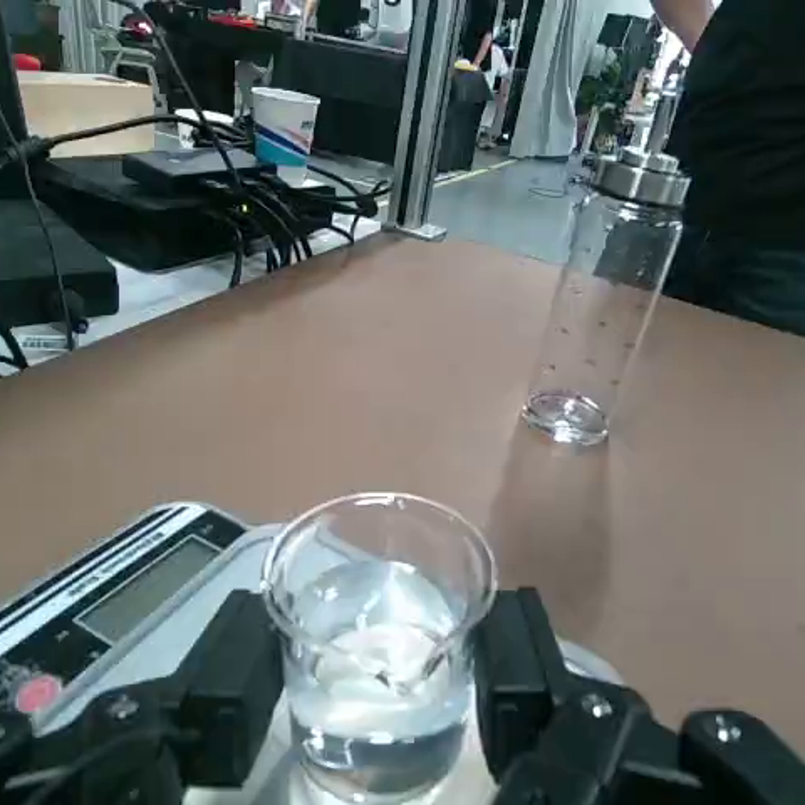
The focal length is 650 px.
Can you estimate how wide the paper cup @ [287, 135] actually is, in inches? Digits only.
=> 2.2
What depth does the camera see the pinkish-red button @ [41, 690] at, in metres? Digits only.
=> 0.192
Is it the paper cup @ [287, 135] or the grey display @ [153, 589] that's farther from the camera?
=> paper cup
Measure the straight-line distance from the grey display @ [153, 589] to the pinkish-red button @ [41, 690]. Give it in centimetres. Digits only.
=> 4.8
